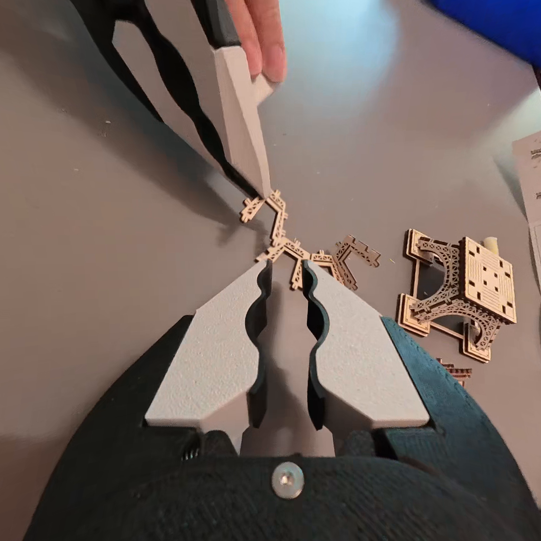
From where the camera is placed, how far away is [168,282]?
0.502 feet

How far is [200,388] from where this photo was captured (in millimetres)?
69

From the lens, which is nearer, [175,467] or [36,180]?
[175,467]

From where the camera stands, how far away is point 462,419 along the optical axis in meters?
0.059

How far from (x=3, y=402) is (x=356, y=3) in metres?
0.461

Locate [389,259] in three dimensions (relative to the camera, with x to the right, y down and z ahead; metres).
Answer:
(0.091, -0.008, 0.207)

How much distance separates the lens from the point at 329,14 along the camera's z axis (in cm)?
30.0

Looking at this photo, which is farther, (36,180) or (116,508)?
(36,180)

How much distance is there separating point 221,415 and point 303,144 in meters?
0.209

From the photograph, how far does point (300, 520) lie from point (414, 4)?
1.797 feet

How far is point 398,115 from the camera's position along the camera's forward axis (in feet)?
0.910

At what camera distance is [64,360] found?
0.127 meters

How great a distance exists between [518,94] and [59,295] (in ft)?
1.899

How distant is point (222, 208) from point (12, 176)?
0.103 m

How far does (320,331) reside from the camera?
0.098m

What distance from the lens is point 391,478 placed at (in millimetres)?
46

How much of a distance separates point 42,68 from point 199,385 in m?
0.213

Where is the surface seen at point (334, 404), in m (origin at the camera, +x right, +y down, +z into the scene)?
(0.016, 0.033, 0.066)

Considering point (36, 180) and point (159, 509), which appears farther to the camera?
point (36, 180)

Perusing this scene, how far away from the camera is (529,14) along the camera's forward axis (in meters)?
0.387

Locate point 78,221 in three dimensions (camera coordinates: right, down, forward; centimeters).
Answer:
(-9.8, -2.5, 15.1)
